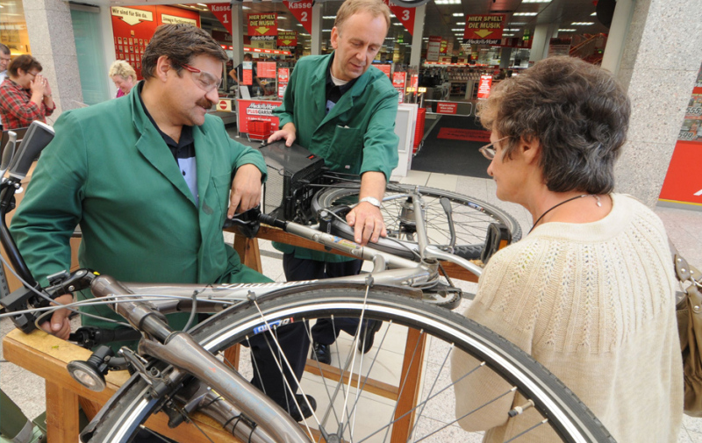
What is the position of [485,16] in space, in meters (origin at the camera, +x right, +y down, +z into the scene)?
(3.29, -5.02, 9.48)

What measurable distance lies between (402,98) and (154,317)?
6.03 meters

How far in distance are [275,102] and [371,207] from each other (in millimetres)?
6303

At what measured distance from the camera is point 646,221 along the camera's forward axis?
0.77 meters

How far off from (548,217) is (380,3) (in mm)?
1097

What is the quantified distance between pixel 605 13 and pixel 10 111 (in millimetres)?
7272

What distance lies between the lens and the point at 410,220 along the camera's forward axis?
69.0 inches

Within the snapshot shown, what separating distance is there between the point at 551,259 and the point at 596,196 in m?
0.21

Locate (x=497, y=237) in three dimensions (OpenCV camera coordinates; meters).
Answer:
(0.41, 0.04, 1.08)

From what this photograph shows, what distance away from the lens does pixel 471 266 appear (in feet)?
3.31

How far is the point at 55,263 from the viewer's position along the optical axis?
1.00 meters

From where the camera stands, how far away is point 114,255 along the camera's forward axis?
1.11 meters

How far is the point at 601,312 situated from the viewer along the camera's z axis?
67cm

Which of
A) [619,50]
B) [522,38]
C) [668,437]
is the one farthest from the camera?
[522,38]

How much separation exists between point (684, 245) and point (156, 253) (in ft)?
15.4

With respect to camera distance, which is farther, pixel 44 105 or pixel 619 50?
pixel 619 50

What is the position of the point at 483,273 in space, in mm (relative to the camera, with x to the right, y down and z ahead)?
(259, 101, 759)

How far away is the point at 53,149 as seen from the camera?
3.35ft

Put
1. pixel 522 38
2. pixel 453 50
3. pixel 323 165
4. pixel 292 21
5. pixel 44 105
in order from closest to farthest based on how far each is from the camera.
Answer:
pixel 323 165 → pixel 44 105 → pixel 292 21 → pixel 522 38 → pixel 453 50

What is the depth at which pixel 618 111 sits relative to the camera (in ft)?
2.49

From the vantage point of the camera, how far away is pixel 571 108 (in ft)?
2.47

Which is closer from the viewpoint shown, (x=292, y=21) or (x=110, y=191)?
(x=110, y=191)

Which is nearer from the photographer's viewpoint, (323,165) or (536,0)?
(323,165)
